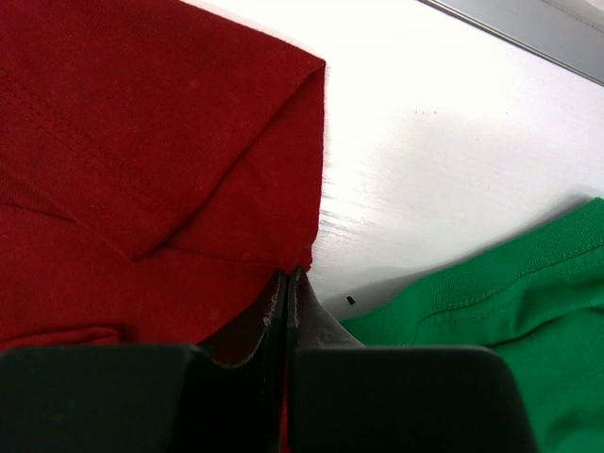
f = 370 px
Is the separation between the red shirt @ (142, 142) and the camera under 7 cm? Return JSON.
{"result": false}

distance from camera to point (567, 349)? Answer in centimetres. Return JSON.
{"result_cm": 15.6}

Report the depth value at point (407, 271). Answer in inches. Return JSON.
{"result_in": 6.3}

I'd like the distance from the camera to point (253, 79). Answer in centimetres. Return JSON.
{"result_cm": 13.3}

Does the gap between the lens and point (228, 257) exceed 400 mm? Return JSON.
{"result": false}

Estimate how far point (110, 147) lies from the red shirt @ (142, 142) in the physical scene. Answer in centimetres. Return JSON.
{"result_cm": 1.1}

